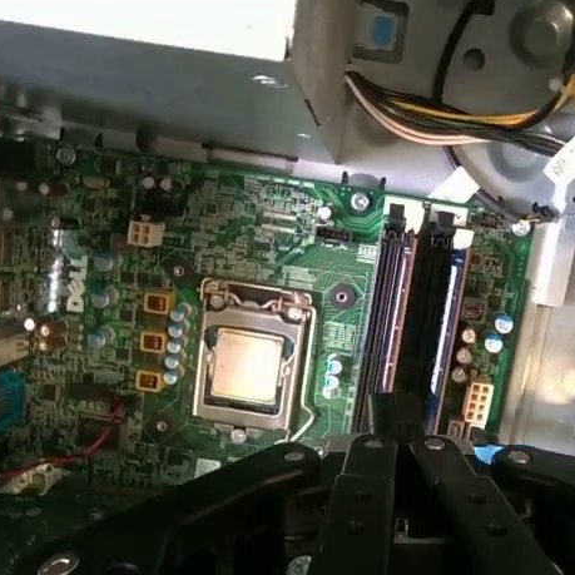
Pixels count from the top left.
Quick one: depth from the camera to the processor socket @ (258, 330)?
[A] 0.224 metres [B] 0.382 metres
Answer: A
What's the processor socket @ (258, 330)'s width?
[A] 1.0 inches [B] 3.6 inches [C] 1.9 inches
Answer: C
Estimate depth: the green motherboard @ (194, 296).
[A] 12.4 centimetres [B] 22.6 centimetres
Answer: B
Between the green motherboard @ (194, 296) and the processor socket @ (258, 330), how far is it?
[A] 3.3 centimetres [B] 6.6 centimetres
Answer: A
